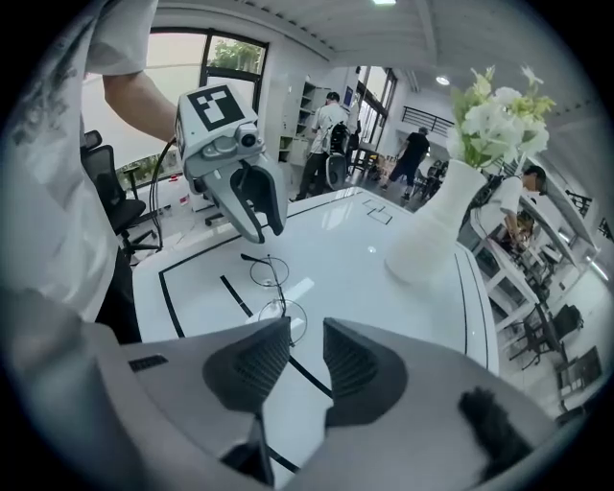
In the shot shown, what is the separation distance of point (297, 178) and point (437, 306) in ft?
9.09

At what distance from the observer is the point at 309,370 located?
0.401 feet

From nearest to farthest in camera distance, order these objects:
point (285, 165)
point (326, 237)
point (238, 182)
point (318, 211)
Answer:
point (238, 182)
point (326, 237)
point (318, 211)
point (285, 165)

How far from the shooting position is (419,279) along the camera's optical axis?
20.7cm

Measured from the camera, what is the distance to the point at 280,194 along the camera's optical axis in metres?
0.18

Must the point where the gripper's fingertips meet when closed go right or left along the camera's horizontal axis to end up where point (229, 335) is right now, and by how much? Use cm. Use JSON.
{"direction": "left", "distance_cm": 3.6}

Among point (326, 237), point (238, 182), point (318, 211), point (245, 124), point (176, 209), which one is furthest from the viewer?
point (176, 209)

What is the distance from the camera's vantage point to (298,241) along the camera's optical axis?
0.28 meters

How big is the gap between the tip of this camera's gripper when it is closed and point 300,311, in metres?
0.07

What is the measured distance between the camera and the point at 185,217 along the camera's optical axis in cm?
149.2

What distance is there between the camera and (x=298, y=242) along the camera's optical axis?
27.4 cm

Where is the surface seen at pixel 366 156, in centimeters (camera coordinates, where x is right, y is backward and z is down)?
(160.7, -354.2, -254.9)

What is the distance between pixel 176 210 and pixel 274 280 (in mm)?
2155

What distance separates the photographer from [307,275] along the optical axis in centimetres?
21.9

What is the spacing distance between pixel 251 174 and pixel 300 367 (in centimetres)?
23.8

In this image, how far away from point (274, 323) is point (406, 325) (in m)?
0.20

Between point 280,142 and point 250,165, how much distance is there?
241.2 centimetres

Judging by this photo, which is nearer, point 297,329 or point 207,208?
point 297,329

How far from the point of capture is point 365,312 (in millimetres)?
186

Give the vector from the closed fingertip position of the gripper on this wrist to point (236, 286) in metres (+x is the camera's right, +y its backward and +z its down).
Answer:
(-0.091, -0.072, 0.000)

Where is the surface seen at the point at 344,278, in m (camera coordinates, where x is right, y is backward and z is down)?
(0.058, -0.227, 0.052)

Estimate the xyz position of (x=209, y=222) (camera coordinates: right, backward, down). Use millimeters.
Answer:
(-1130, -1440, -271)

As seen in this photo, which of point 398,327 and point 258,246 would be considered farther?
point 258,246

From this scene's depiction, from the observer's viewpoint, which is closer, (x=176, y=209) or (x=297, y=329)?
(x=297, y=329)

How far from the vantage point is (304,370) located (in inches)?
4.78

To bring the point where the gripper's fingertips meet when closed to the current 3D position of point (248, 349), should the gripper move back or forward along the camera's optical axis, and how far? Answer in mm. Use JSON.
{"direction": "back", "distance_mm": 49}

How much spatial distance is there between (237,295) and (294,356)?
3.95 inches
